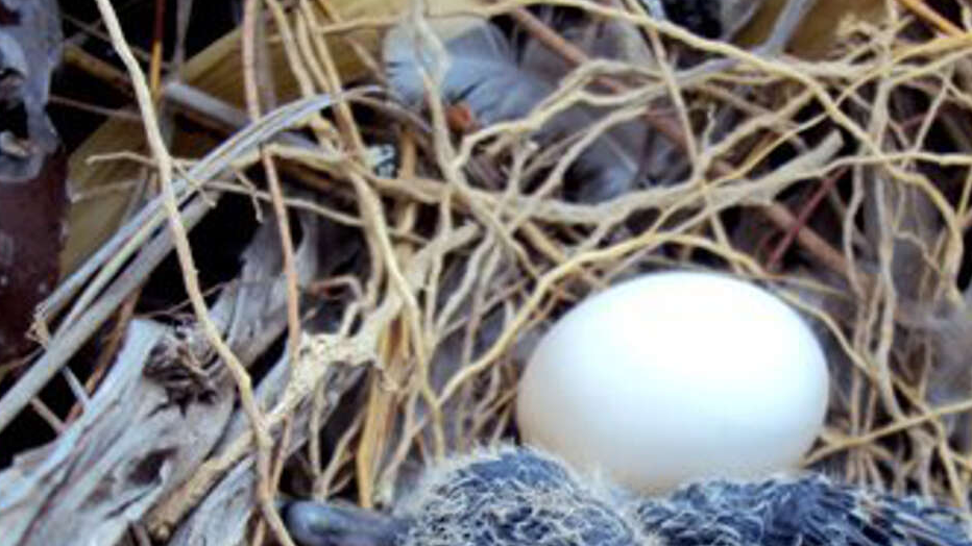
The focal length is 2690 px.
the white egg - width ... 0.6 in.
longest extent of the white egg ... 0.9 in.
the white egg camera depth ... 7.8 in.
